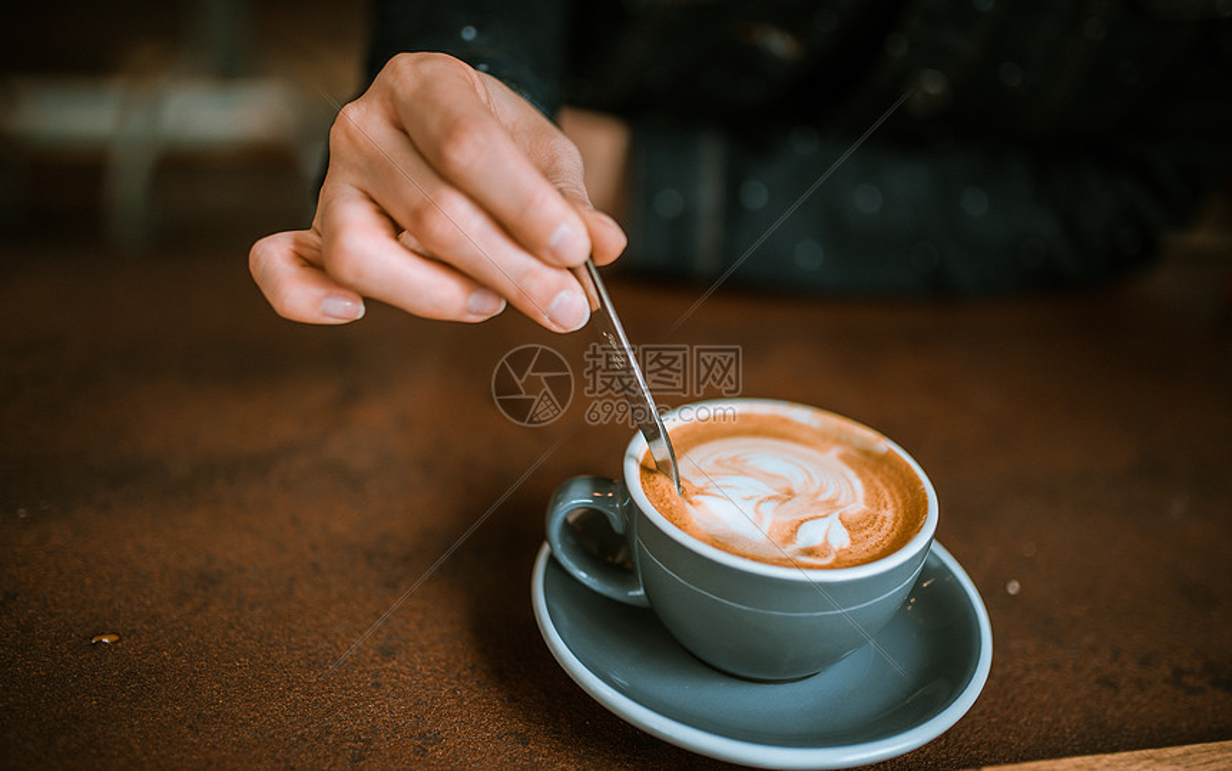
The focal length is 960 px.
- What's the range from the camera to the cup rim?
- That's 26.4 cm.
- What's the distance from my viewpoint to the white saucer?
- Roughly 28.4 cm.
- What's the range from the camera to the coffee?
- Roughly 32.0 cm.
- Do you think point [1076, 659] or the gray coffee cup is closer to the camera?
- Pretty sure it's the gray coffee cup.
- Checking: how far is point [1076, 659] from the cup rim located at [767, 566]?
- Best guess: 13.3 cm.
- what depth is point [454, 508] at
- I'd say 37.7 cm.
- Estimate the camera's range to point [261, 525].
- Estimated at 35.6 cm.
- What is the depth value of point [1159, 539]?
- The camera is 38.8 cm from point [1159, 539].
